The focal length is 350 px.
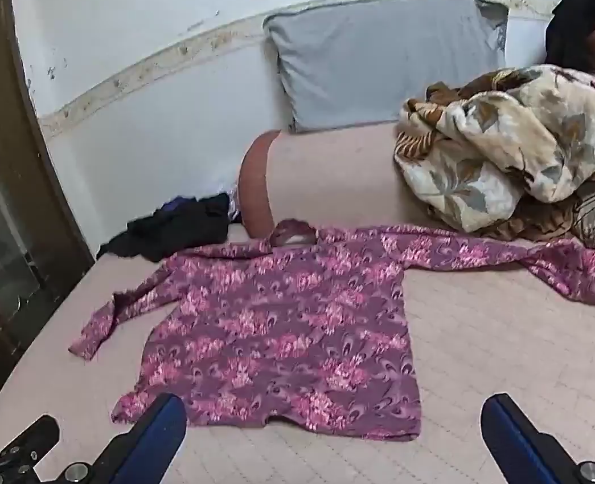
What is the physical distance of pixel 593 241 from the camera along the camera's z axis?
0.502 m

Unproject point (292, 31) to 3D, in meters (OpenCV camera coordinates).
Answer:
(-0.028, -0.592, 0.852)

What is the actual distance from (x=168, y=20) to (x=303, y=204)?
2.698 feet

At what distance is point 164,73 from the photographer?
104.7 centimetres

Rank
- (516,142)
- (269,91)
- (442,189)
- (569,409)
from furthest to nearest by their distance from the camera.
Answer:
1. (269,91)
2. (442,189)
3. (516,142)
4. (569,409)

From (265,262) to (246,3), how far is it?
82.7cm

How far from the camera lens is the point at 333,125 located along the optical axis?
2.985 ft

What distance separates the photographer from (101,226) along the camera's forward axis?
1405 mm

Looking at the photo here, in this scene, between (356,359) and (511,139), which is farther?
(511,139)

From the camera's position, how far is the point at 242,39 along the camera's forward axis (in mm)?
959

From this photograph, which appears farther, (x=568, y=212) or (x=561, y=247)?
(x=568, y=212)

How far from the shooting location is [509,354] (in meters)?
0.381

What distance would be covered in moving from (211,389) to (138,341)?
0.766 feet

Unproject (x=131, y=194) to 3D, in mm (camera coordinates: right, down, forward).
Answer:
(-668, -209, 1291)

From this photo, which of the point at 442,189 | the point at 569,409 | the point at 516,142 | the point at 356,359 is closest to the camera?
the point at 569,409

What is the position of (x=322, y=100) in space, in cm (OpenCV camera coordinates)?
(6.0, -38.7, 89.4)

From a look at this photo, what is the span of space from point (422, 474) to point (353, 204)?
25.08 inches

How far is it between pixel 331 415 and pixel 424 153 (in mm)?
589

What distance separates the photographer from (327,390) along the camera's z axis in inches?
15.90

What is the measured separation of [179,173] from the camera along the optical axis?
121.0cm

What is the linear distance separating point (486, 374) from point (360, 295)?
24.6 cm

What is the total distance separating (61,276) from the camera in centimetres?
121.3
